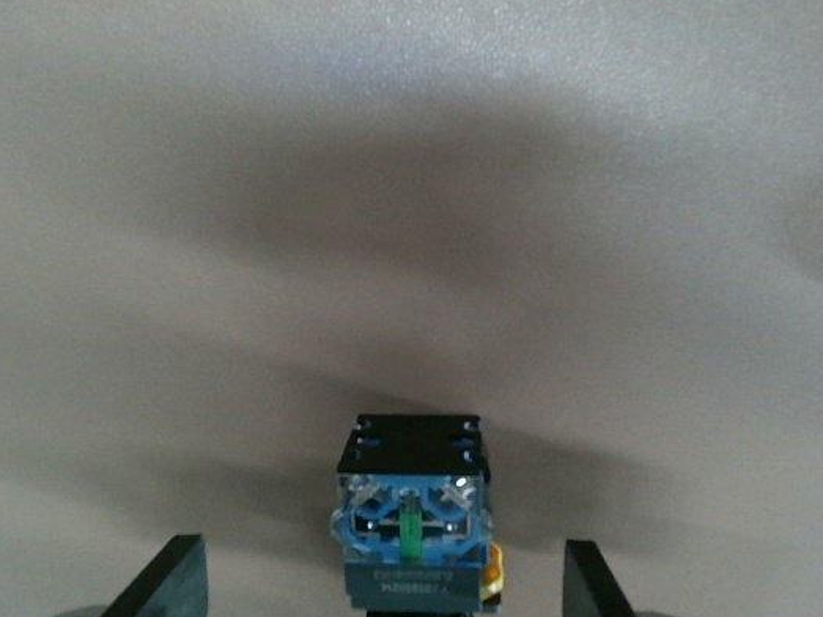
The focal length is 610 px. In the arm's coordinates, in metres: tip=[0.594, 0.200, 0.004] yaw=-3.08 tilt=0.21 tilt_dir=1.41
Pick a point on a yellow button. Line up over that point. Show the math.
Yellow button: at (411, 567)
Where the gripper would land: (390, 553)
Gap right in the image ≈ 0.007 m
Gap up in the image ≈ 0.012 m (as if seen from straight overhead; perspective puts the point's pixel below the landing spot)
Image right, in the arm's axes = (cos(yaw), sin(yaw)) = (cos(-3.08), sin(-3.08)) = (-0.998, -0.062)
Image up, in the arm's axes = (-sin(yaw), cos(yaw)) = (0.062, -0.998)
Move = gap right · image right + gap up · image up = 0.007 · (-0.998, -0.062) + 0.012 · (0.062, -0.998) = (-0.006, -0.012) m
Target = tip + move = (0.594, 0.200) + (-0.006, -0.012) = (0.588, 0.188) m
Distance to move = √((-0.006)² + (-0.012)²) = 0.013 m
Already lined up (within 0.02 m)? 0.013 < 0.02, so yes
